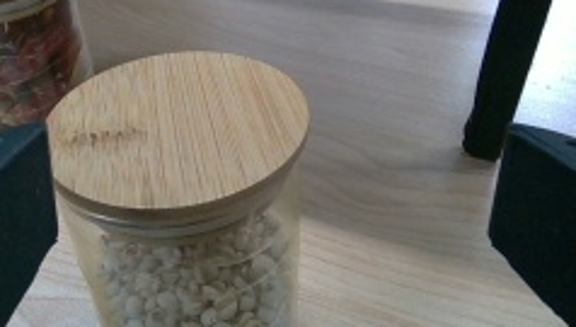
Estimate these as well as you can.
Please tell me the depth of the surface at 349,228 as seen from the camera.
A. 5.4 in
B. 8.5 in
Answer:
B.
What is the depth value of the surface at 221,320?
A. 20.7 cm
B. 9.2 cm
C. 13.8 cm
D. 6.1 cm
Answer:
C.
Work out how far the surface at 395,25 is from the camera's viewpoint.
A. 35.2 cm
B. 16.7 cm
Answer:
A.
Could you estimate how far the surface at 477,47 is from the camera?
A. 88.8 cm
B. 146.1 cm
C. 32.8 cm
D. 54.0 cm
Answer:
C.
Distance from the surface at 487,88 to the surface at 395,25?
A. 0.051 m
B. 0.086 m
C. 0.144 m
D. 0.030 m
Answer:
C.
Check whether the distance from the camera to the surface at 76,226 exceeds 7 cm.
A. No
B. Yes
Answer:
B.
